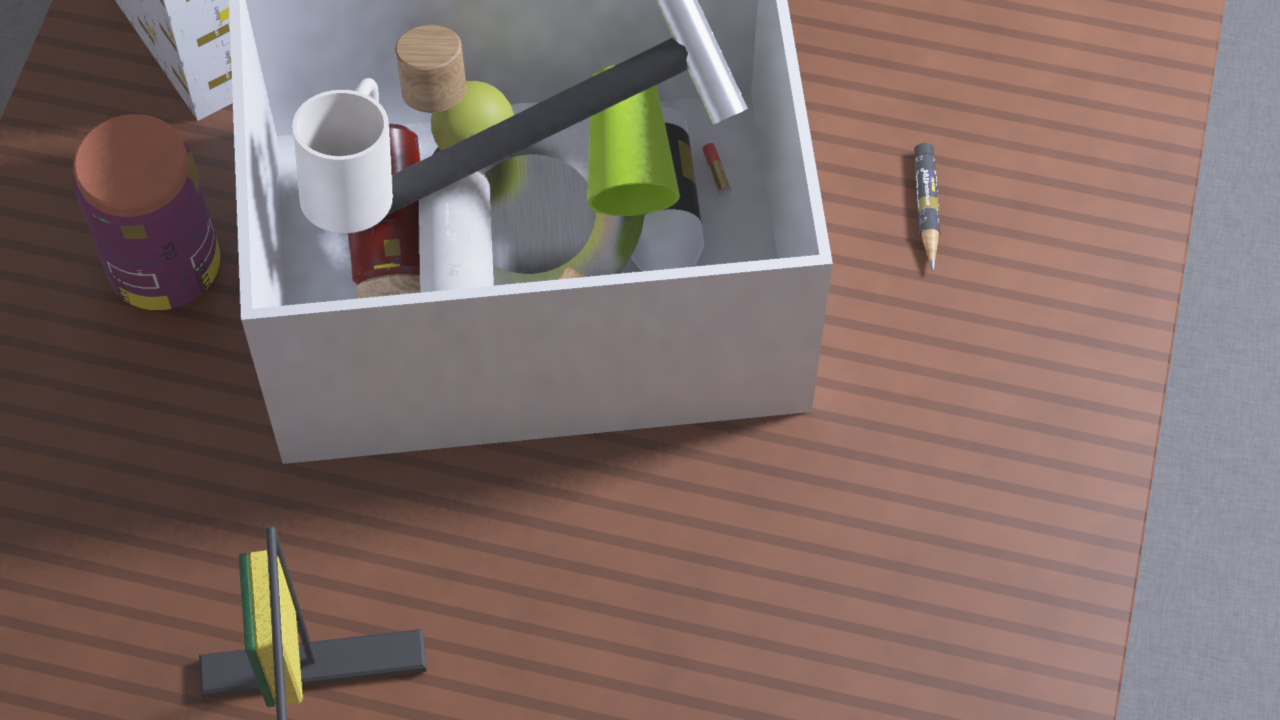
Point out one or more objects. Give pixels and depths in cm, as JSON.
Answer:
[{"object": "hammer", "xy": [585, 102], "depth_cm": 173.2}, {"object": "mug", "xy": [343, 180], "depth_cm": 171.4}]

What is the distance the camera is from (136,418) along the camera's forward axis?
1.85 meters

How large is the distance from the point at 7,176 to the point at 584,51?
1.551 ft

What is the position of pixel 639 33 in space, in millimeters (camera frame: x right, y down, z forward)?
(0, -254, 1901)

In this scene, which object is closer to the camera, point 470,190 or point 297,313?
point 297,313

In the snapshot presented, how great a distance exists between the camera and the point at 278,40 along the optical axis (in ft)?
6.09

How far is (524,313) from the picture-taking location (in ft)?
5.49

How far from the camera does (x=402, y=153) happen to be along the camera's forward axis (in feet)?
6.02

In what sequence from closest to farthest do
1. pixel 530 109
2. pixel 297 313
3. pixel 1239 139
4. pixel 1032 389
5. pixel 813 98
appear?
pixel 297 313 < pixel 530 109 < pixel 1032 389 < pixel 813 98 < pixel 1239 139

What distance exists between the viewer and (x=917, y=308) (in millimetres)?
1897

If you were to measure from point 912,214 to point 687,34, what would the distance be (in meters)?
0.32

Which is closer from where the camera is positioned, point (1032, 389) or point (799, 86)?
point (799, 86)

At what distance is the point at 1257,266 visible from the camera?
2.89 meters

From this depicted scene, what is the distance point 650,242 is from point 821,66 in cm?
25.2

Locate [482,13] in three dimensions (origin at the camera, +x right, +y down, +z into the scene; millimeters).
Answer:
(-119, -263, 1856)

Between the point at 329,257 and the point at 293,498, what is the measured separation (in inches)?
8.16

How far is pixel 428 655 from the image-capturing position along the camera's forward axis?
1.76 m

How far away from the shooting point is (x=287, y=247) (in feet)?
6.30
